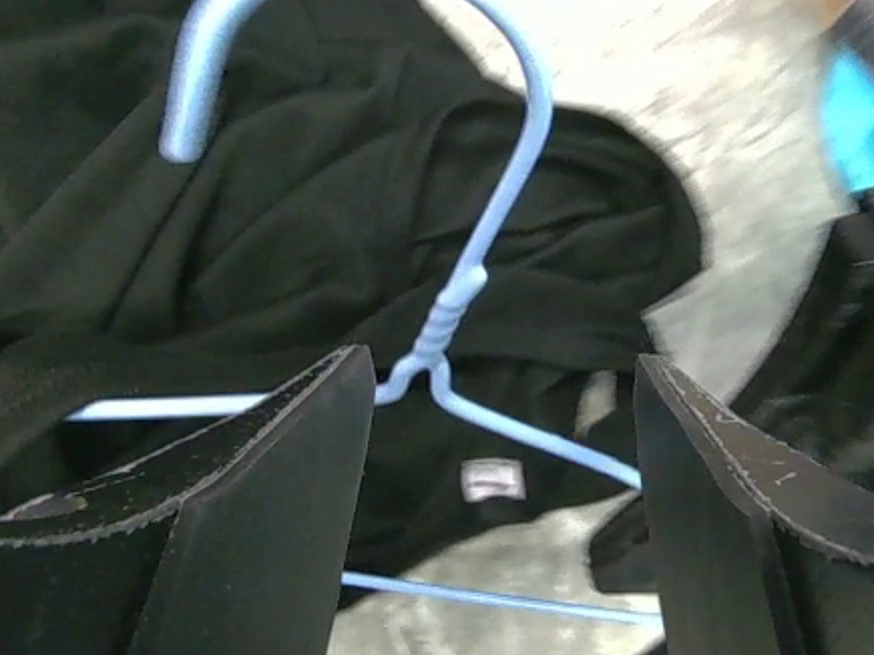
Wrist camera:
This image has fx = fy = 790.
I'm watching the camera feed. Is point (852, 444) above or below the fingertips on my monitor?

below

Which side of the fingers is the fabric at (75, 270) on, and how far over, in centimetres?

14.4 left

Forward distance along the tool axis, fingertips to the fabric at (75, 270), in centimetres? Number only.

7.9

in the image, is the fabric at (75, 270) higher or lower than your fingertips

higher

